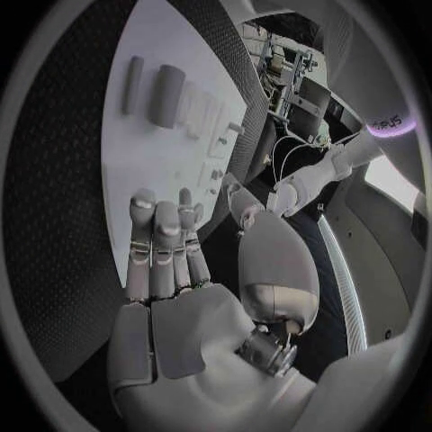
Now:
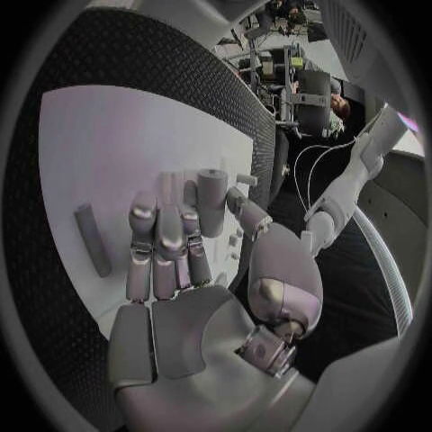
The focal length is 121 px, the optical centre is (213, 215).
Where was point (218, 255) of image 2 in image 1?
[201, 181]
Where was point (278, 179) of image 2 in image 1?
[259, 163]
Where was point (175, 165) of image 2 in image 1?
[195, 82]
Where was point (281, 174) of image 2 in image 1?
[263, 160]
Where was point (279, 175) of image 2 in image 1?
[261, 160]
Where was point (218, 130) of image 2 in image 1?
[225, 81]
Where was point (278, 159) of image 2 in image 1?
[263, 146]
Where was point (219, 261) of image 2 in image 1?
[200, 189]
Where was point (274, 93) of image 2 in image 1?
[276, 87]
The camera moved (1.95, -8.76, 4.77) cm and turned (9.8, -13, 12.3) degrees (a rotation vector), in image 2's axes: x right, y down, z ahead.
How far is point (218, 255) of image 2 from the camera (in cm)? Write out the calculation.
Same point in image 1: (201, 181)
Lens distortion: too large to triangulate
Estimated depth ≈ 26.4 cm
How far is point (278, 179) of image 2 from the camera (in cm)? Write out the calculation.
Same point in image 1: (259, 163)
Lens distortion: too large to triangulate
Estimated depth ≈ 133.3 cm
